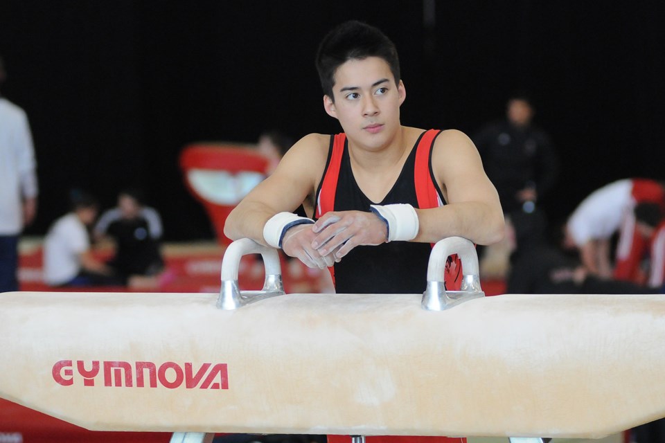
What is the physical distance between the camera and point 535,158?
643 inches

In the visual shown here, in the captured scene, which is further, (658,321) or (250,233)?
(250,233)

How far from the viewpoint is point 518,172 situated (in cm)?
1593

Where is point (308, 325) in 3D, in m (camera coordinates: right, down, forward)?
(-0.05, 0.22, 3.73)

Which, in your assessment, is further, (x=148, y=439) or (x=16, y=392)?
(x=148, y=439)

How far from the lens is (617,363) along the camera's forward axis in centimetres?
343

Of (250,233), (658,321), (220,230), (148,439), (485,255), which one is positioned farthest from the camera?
(485,255)

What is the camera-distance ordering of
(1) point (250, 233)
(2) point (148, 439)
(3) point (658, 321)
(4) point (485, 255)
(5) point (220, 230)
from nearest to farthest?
(3) point (658, 321)
(1) point (250, 233)
(2) point (148, 439)
(5) point (220, 230)
(4) point (485, 255)

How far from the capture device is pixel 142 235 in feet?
54.9

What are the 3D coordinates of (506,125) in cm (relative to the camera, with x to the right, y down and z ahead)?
(161, -88, 1612)

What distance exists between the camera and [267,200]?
4.48 metres

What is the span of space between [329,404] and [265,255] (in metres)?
0.75

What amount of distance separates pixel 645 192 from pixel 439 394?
10371mm

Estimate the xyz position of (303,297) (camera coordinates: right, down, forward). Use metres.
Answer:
(-0.07, 0.18, 4.06)

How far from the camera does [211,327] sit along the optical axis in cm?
380

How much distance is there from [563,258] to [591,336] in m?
7.37

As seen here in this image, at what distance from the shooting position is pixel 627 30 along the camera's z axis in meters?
20.4

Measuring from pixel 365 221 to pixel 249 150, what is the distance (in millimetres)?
10899

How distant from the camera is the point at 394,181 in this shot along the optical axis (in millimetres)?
4602

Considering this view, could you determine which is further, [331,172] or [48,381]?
[331,172]

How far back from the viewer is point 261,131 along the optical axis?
900 inches

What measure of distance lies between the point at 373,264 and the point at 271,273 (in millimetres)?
425

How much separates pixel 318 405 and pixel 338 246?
0.35m
